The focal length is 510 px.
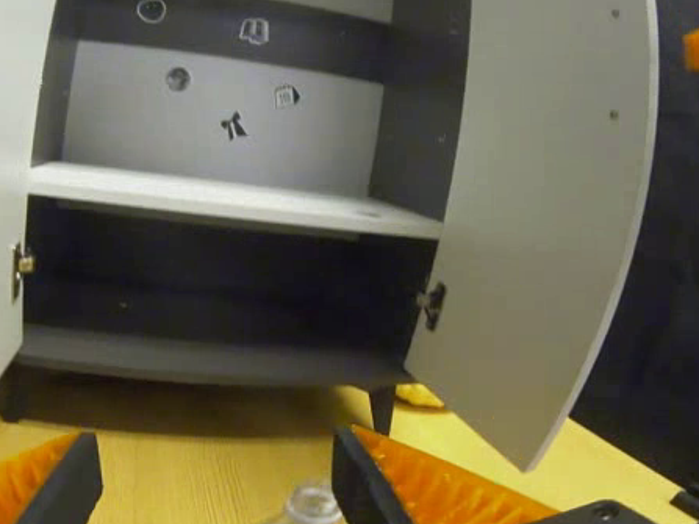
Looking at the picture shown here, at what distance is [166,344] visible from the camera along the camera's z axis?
0.541 meters

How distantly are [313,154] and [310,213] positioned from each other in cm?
31.7

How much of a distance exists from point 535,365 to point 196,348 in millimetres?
367

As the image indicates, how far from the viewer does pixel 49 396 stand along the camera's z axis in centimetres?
54.2

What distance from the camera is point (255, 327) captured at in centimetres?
65.1

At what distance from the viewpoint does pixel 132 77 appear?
2.091ft

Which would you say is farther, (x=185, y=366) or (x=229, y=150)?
(x=229, y=150)

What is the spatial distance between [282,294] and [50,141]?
1.462 ft

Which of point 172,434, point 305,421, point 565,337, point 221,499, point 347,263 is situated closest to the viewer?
point 565,337

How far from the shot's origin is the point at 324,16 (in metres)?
0.722

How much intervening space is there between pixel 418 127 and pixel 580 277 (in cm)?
38.5

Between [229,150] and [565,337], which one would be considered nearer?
[565,337]

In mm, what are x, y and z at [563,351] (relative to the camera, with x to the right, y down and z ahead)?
(182, 86, 388)

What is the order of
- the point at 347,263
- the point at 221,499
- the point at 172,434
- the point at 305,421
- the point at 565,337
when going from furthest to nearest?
the point at 347,263
the point at 305,421
the point at 172,434
the point at 221,499
the point at 565,337

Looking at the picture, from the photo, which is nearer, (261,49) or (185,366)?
(185,366)

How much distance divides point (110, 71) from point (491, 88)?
1.747 feet

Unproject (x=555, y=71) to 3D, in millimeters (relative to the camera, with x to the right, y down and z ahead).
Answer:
(202, -186, 405)

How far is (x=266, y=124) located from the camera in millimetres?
739

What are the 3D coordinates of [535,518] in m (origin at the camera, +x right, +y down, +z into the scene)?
(0.047, 0.067, 0.096)

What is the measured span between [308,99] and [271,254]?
28.6 centimetres

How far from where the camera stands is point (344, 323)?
0.734 m

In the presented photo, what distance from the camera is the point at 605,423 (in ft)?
4.197

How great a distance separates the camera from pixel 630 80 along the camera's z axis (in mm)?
325
